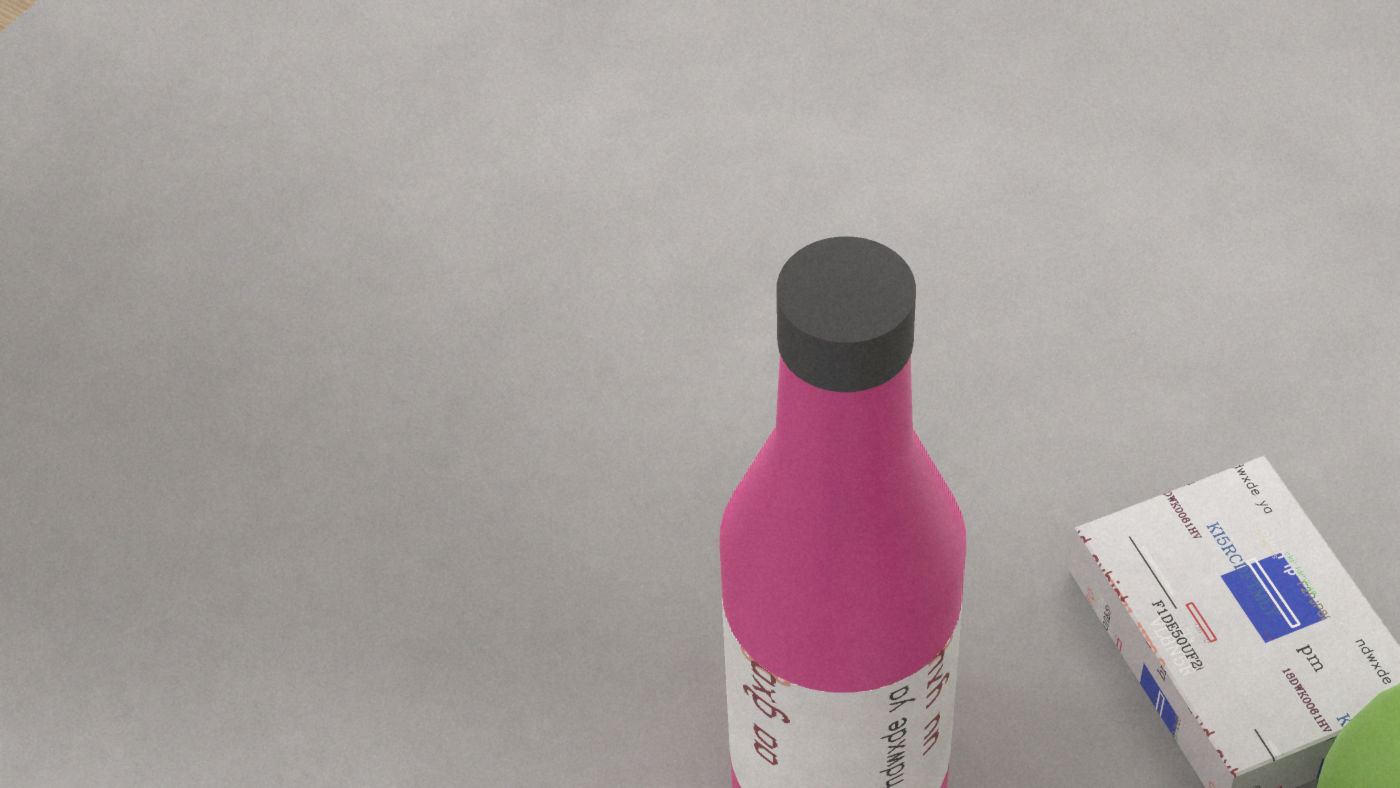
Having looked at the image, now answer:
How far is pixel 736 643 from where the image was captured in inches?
25.25

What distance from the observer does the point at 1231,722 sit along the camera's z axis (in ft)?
2.378

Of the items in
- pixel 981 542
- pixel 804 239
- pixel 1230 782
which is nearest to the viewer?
pixel 1230 782

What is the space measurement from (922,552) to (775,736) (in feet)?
0.254

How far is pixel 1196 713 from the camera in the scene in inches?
28.63

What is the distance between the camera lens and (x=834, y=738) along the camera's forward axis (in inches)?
25.45

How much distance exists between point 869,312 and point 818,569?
0.076 metres

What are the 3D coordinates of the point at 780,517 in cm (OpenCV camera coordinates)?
(1.9, 2.9, 60.0)

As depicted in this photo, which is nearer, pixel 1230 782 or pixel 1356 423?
pixel 1230 782

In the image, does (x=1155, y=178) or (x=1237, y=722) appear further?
(x=1155, y=178)

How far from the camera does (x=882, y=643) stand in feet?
2.015

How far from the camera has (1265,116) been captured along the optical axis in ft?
2.956

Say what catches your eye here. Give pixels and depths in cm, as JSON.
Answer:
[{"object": "bottle", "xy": [842, 547], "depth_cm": 59.7}]

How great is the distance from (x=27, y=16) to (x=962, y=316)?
1.206 feet

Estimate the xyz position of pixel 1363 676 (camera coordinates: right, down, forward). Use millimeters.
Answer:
(188, 80, 733)

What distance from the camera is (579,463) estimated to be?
81.9 cm

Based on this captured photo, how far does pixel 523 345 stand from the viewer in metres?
0.849

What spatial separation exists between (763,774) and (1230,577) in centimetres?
16.5
